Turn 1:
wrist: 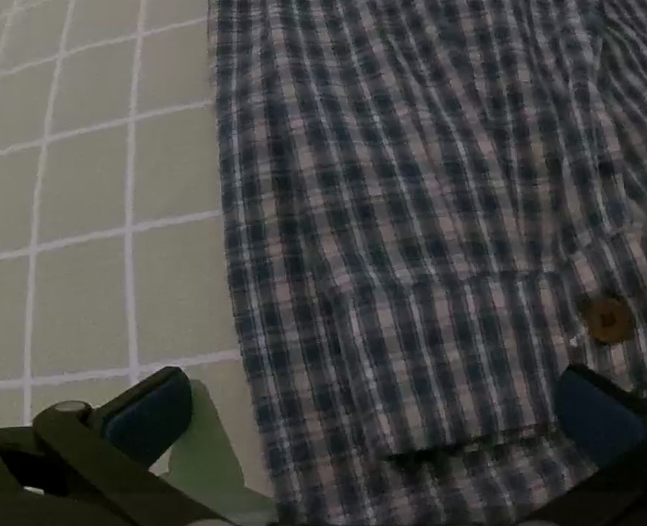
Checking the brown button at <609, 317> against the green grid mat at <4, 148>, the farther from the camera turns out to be the green grid mat.
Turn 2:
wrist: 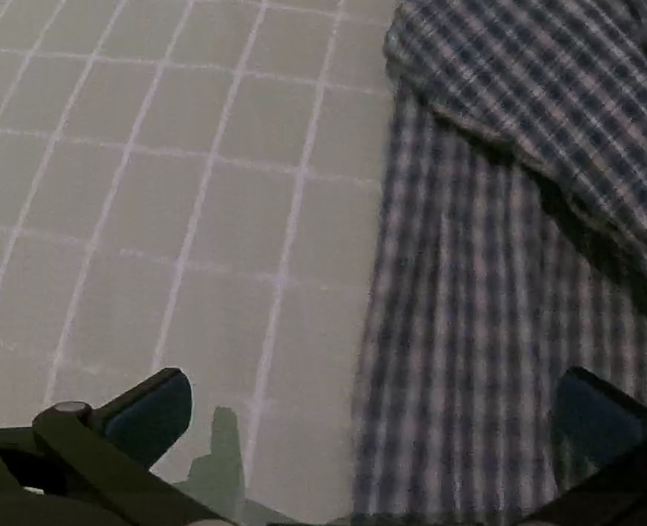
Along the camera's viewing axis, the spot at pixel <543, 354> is 17.9 cm out.
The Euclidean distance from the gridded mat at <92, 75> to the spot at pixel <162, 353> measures 13.1 cm.
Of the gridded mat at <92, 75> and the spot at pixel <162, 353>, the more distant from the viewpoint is the gridded mat at <92, 75>.
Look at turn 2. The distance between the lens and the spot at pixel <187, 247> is 19.8 cm.
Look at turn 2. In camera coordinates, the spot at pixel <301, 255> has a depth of 19.9 cm.
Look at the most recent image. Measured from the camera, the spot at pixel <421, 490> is 16.2 cm away.
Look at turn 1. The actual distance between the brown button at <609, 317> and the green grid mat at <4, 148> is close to 22.2 cm.
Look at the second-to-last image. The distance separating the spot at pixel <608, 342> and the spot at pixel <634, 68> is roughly 11.8 cm.
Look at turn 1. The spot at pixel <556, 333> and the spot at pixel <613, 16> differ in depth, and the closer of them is the spot at pixel <556, 333>.
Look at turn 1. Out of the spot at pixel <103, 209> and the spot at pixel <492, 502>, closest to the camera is the spot at pixel <492, 502>.
